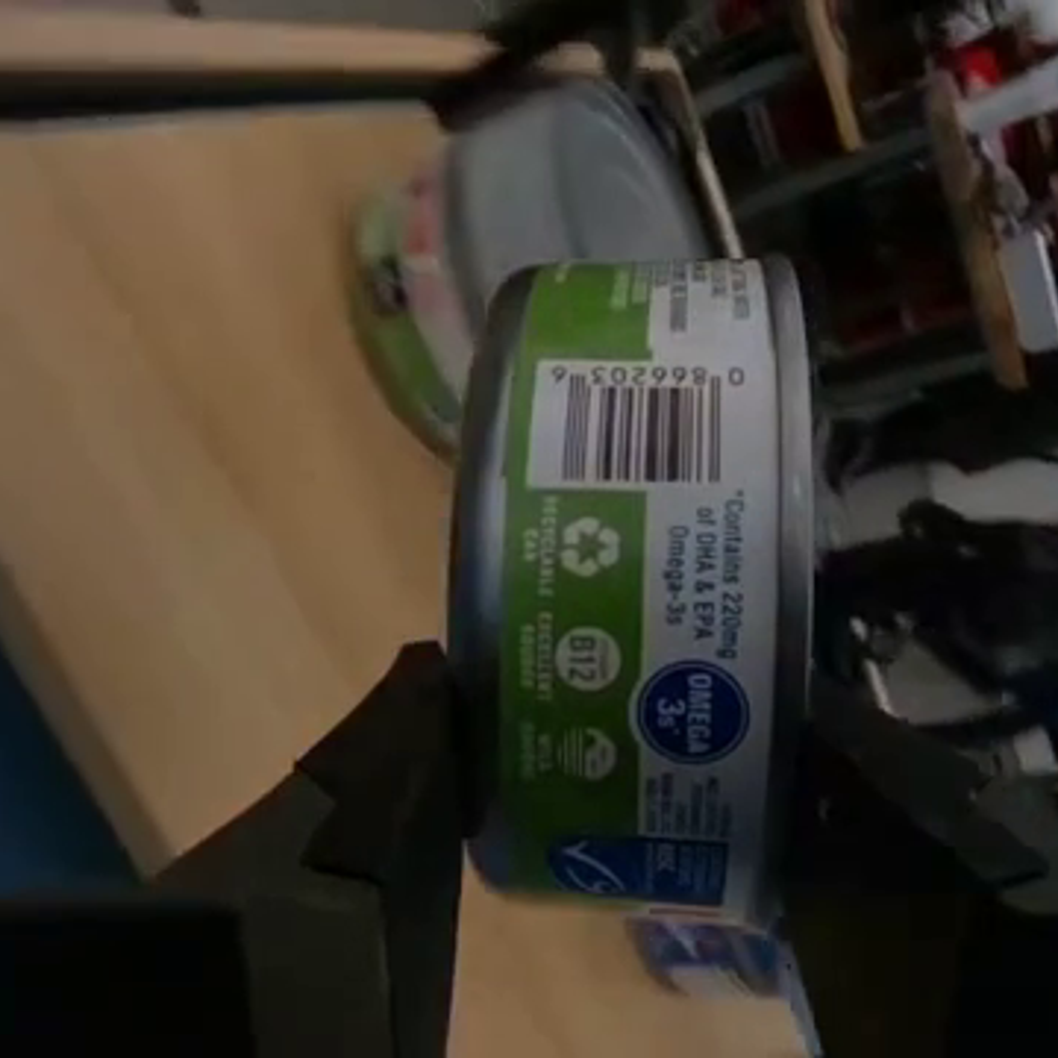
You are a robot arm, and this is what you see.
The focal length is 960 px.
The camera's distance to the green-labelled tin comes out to 0.089 m.
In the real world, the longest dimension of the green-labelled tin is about 0.067 m.
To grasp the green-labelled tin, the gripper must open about 0.033 m.
